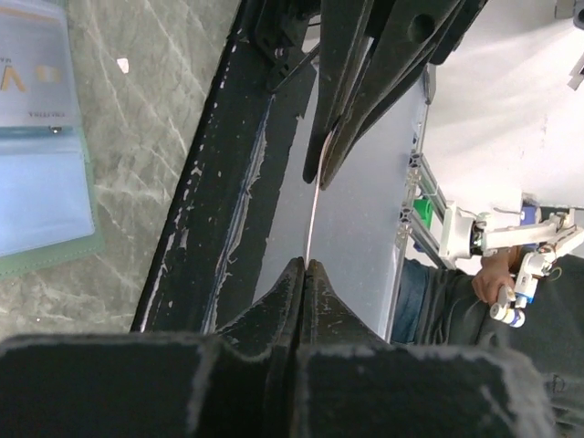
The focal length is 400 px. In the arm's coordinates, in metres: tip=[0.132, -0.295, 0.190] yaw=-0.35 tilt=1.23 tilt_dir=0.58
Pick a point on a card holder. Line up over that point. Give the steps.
Card holder: at (3, 195)
Spot straight below the gripper: (69, 242)
Error right in the image ≈ -0.034 m
Error up in the image ≈ 0.027 m
Image right, in the arm's axes = (cos(yaw), sin(yaw)) = (cos(-0.35), sin(-0.35)) = (0.939, -0.343)
Image up, in the arm's axes = (-sin(yaw), cos(yaw)) = (0.343, 0.939)
Move = error right * image right + error up * image up = -0.034 * (0.939, -0.343) + 0.027 * (0.343, 0.939) = (-0.023, 0.037) m
New position = tip + move = (0.132, -0.295) + (-0.023, 0.037) = (0.109, -0.258) m
Length of the move = sqrt((-0.023)^2 + 0.037^2) = 0.044 m
Lined up before moving (within 0.02 m)? 0.044 >= 0.02, so no
